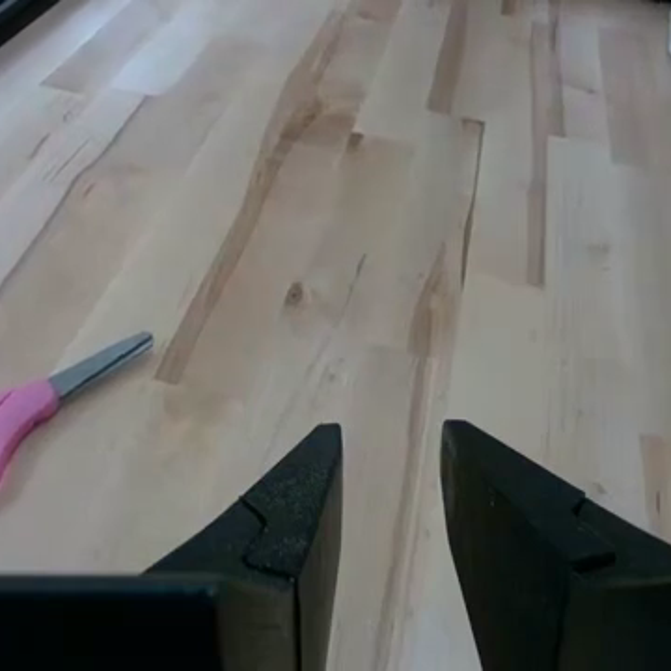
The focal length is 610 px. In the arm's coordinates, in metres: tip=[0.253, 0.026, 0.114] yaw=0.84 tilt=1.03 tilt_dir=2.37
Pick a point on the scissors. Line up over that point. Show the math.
Scissors: at (10, 410)
Where the gripper would land: (341, 630)
Offset right in the image: about -0.139 m
Offset up in the image: about 0.080 m
Image right, in the arm's axes = (cos(yaw), sin(yaw)) = (cos(0.84), sin(0.84)) = (0.667, 0.745)
Image up, in the arm's axes = (-sin(yaw), cos(yaw)) = (-0.745, 0.667)
Move = offset right * image right + offset up * image up = -0.139 * (0.667, 0.745) + 0.080 * (-0.745, 0.667) = (-0.152, -0.050) m
Target = tip + move = (0.253, 0.026) + (-0.152, -0.050) = (0.101, -0.024) m
Length of the move = sqrt((-0.152)^2 + (-0.050)^2) = 0.160 m
Lined up already (within 0.02 m)? 0.160 >= 0.02, so no
